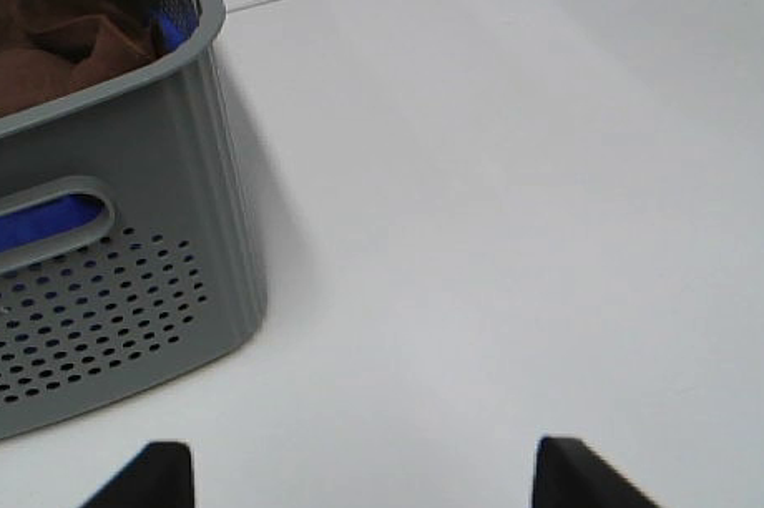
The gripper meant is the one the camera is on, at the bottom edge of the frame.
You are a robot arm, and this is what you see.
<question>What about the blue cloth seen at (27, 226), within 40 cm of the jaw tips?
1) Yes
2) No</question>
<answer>1)</answer>
